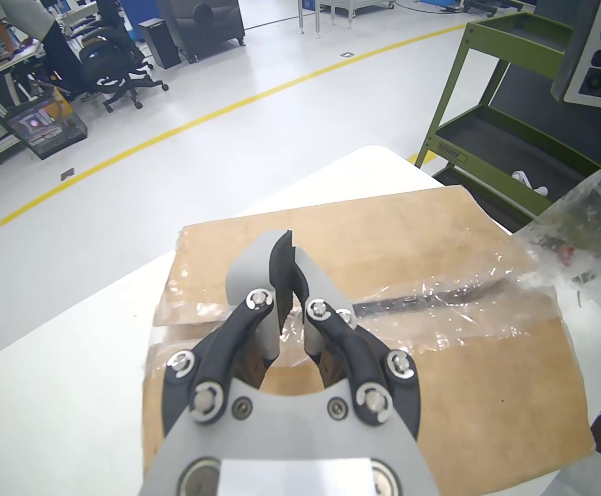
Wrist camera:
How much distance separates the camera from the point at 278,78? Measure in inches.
Estimated at 86 inches.
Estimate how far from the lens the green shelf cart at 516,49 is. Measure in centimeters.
It's about 44 centimeters away.
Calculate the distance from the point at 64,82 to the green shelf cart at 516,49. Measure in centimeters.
I get 376 centimeters.
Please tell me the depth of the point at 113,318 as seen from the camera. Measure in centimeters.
Its depth is about 38 centimeters.
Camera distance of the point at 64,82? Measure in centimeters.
Somewhere near 219 centimeters.
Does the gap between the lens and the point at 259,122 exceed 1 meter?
yes
